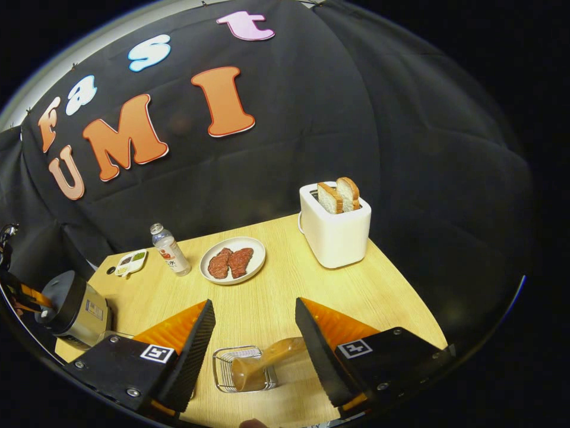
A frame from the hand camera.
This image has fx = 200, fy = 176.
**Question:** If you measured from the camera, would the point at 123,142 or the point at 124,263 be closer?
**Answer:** point at 123,142

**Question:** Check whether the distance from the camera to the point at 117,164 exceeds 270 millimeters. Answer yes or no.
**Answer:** Yes

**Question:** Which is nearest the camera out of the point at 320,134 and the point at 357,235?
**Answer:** point at 357,235

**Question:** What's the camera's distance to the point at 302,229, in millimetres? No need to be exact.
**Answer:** 635

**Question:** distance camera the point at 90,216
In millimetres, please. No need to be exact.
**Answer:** 564

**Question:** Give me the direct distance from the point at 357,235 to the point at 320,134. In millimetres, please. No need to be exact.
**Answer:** 453

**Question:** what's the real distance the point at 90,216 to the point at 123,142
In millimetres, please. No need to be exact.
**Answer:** 488

